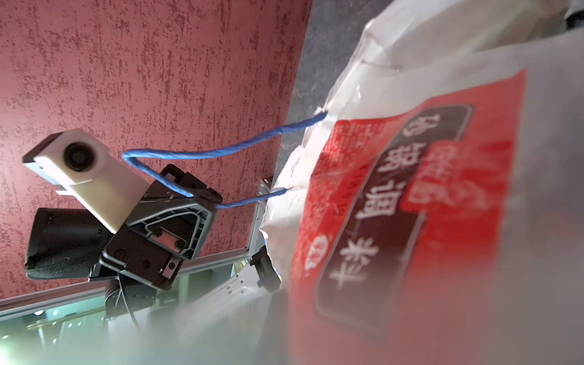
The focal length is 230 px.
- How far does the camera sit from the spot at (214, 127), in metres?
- 0.629 metres.
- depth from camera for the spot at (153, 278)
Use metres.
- 0.205 metres.
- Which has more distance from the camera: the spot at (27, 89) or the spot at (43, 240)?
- The spot at (27, 89).
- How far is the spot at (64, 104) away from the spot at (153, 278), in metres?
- 0.465 metres.
